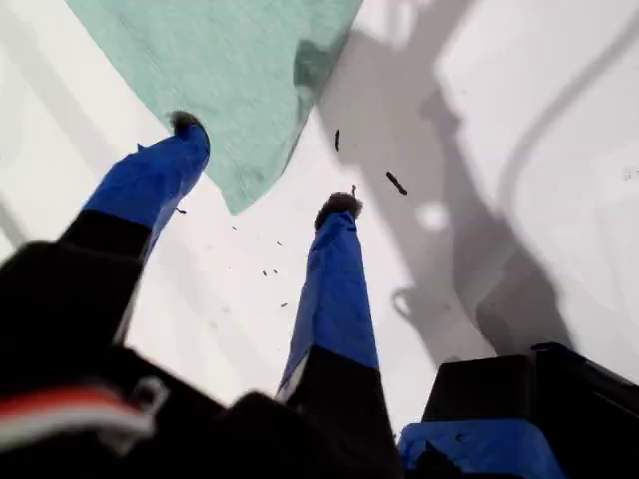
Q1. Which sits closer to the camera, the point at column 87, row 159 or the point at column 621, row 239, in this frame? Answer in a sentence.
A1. Looking at the point at column 87, row 159 and the point at column 621, row 239, what sits nearer the lens is the point at column 621, row 239.

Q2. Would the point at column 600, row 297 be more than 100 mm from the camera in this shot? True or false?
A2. True.

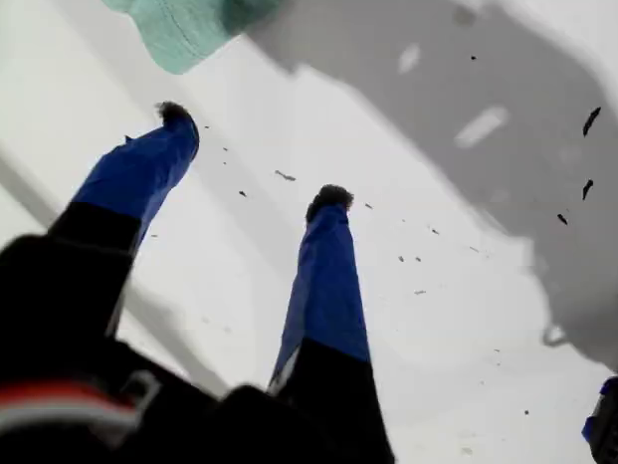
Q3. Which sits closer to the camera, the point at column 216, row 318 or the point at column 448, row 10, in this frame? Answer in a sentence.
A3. Looking at the point at column 216, row 318 and the point at column 448, row 10, what sits nearer the lens is the point at column 448, row 10.

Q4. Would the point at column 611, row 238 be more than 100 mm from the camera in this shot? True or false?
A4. True.

